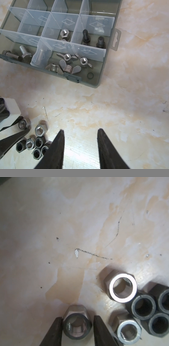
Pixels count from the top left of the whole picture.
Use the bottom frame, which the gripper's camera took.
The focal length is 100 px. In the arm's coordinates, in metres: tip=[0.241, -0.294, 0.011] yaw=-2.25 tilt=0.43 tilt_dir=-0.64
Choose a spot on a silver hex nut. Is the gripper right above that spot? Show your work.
Silver hex nut: pixel (77, 324)
Going straight down, the gripper lands at: (76, 321)
Error right in the picture: about 0.001 m
Error up in the picture: about -0.003 m
Picture right, in the arm's axes = (cos(yaw), sin(yaw)) = (cos(-2.25), sin(-2.25)) = (-0.628, -0.778)
Picture up, in the arm's axes = (-sin(yaw), cos(yaw)) = (0.778, -0.628)
Move = error right * picture right + error up * picture up = 0.001 * (-0.628, -0.778) + (-0.003) * (0.778, -0.628) = (-0.003, 0.001) m
Goal = tip + move = (0.241, -0.294) + (-0.003, 0.001) = (0.238, -0.293) m
Length of the move = sqrt((-0.003)^2 + 0.001^2) = 0.003 m
Lined up (within 0.02 m)? 0.003 < 0.02, so yes
